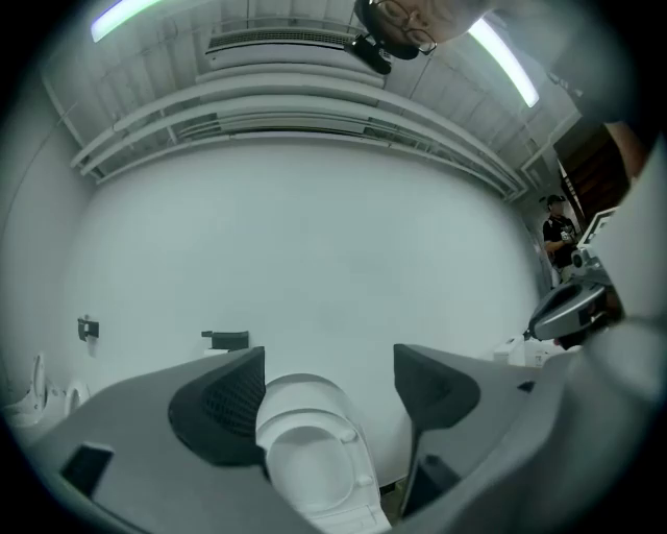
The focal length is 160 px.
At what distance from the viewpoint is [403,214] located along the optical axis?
1079mm

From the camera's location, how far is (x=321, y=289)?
2.485 feet

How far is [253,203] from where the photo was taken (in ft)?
2.814

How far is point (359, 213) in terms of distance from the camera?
0.985 meters

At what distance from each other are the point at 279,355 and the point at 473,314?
4.190 feet

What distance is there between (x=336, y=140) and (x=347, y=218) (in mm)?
1010

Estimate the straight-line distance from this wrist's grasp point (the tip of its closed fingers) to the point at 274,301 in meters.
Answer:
0.655

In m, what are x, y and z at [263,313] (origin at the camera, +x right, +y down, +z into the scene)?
(-0.320, 0.196, 0.665)

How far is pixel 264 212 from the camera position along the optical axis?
0.851 metres

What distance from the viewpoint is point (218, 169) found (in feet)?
2.995

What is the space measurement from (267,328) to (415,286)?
2.709ft

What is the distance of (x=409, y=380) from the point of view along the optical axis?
67 millimetres

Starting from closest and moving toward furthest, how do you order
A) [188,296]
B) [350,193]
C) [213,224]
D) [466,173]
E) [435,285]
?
1. [188,296]
2. [213,224]
3. [435,285]
4. [350,193]
5. [466,173]

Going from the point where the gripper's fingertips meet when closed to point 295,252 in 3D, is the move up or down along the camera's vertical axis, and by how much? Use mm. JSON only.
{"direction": "up", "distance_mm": 142}

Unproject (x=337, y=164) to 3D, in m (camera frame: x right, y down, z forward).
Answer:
(0.024, -0.858, 1.141)

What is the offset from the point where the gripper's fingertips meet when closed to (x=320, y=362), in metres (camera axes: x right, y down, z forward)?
(-0.068, 0.354, 0.529)

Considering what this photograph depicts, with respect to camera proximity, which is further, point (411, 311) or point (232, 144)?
point (232, 144)

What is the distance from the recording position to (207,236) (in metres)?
0.733

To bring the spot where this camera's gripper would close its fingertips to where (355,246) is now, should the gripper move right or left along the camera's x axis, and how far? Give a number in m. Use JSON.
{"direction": "right", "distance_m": 0.115}

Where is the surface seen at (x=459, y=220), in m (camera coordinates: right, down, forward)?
(1.190, -0.473, 1.244)

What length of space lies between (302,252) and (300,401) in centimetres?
64.3

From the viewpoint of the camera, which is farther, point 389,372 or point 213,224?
point 213,224

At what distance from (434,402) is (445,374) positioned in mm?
16

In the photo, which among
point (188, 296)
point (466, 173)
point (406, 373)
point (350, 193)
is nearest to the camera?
point (406, 373)

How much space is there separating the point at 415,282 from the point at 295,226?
2.527ft

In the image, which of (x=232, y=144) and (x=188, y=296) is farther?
(x=232, y=144)

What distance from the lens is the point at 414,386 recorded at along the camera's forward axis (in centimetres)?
6.2
